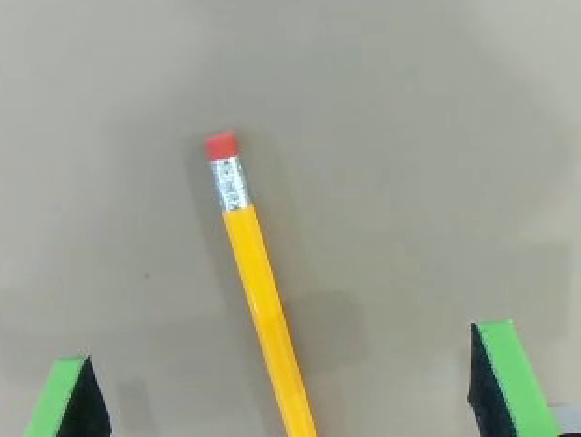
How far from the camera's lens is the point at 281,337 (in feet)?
0.55

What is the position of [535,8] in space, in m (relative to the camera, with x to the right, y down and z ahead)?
(0.058, -0.049, 0.148)

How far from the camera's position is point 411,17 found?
14.9 cm

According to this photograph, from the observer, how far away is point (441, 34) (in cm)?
15.0

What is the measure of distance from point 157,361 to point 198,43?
0.280 feet

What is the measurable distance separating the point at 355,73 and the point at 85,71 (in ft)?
0.21

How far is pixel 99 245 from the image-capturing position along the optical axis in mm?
170

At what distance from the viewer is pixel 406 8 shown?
0.489 feet

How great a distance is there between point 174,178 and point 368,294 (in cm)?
5.7

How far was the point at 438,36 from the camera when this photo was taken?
15.1cm

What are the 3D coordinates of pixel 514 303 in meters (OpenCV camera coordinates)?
(0.059, 0.023, 0.172)

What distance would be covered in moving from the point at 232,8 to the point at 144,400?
10.9 centimetres

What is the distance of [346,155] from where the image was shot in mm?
160

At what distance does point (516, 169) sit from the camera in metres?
0.16

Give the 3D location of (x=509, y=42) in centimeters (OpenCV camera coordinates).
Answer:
(5.2, -4.1, 15.0)

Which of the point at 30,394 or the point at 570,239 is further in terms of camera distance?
the point at 30,394

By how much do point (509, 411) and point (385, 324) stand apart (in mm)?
66

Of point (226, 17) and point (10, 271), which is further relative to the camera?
point (10, 271)

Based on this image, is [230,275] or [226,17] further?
[230,275]

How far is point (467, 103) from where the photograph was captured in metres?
0.16

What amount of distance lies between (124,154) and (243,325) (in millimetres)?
54
